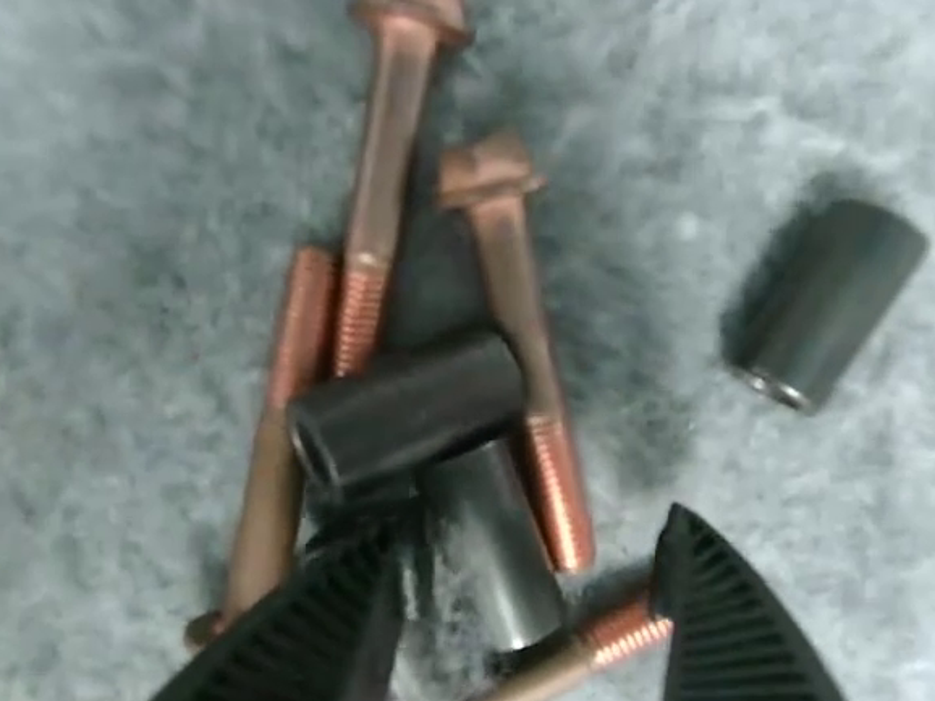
Width across the lone sleeve, please. Reply in plain English.
2.1 cm, roughly.

How far does the grey desk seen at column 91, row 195 lie from the point of view of this shot? Reply in plain English.
Estimated at 11.5 cm.

how big is the lone sleeve lengthwise
Reply in plain English.
I'd guess 3.4 cm.

From the camera, how far is the lone sleeve? Reply in plain English.
11.6 cm.

